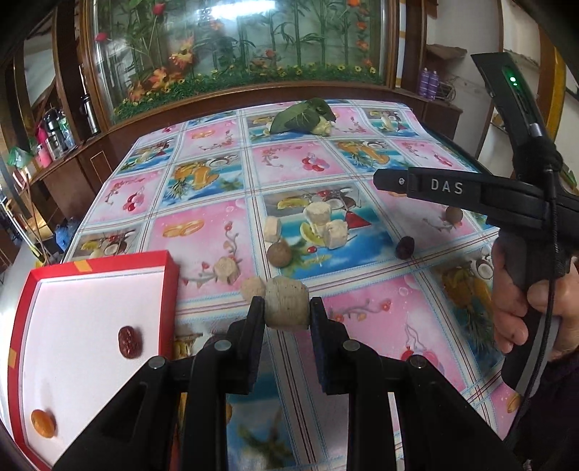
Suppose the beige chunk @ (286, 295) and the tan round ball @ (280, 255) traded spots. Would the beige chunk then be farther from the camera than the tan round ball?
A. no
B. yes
B. yes
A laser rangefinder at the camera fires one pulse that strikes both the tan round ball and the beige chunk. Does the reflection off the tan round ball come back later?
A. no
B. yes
B. yes
